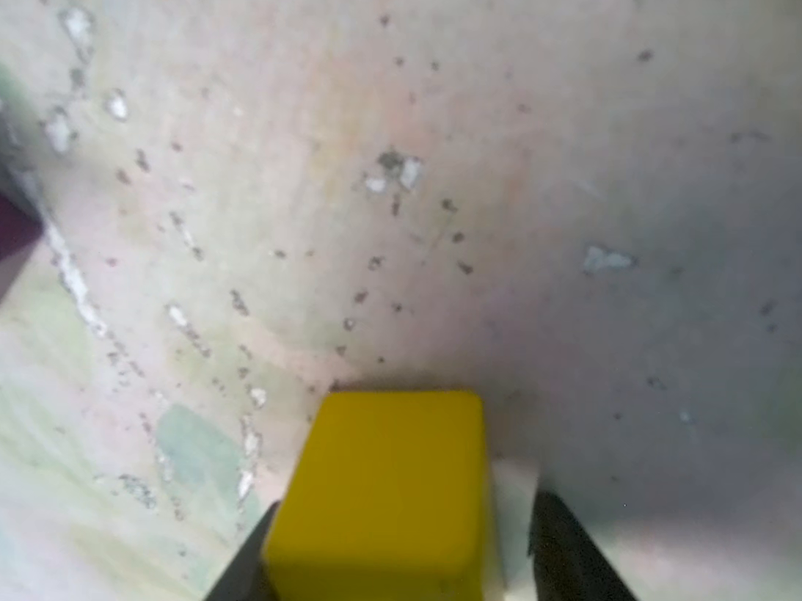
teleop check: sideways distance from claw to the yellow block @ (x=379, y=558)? Left: 0.003 metres.
